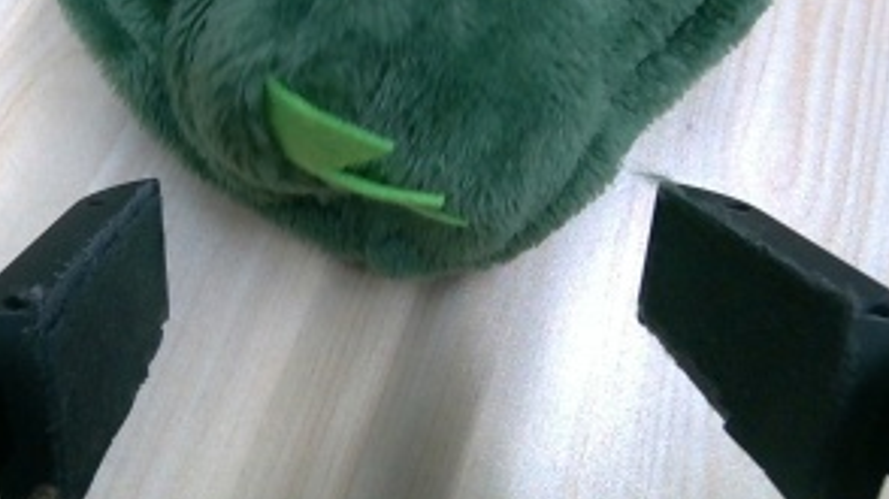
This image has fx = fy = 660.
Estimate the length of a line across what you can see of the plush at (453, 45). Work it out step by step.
Real size: about 12.7 cm
Edge pixels: (89, 45), (730, 45)
Size in the image = 730 - 89 = 641 px
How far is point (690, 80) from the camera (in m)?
0.13
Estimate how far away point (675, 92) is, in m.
0.13
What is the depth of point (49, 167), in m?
0.16
